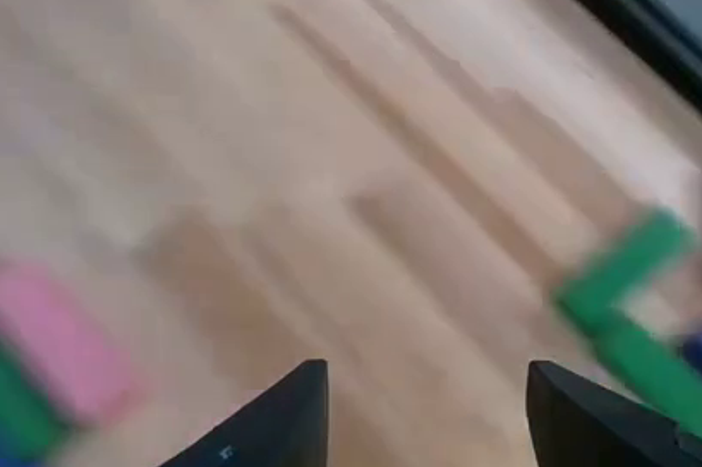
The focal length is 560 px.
Do you know how wide the pink block at (66, 349) is? A rough figure will do.
3cm
How much does the pink block at (66, 349) measure along its longest side? A rough figure will do.
8cm
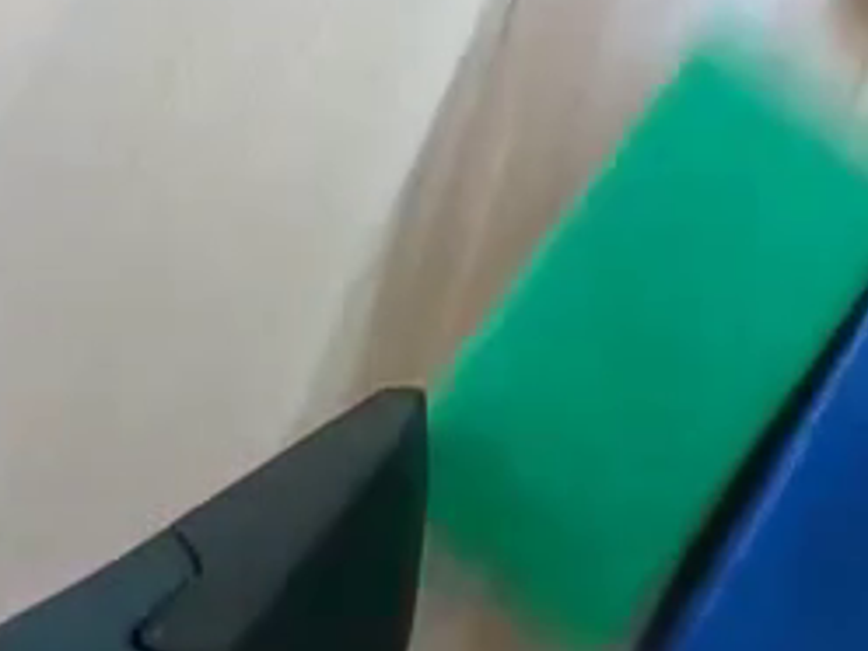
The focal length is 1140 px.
Do you know how wide the green block is? A rough figure will do.
3cm
How much does the green block measure along its longest side? A rough figure will do.
6cm
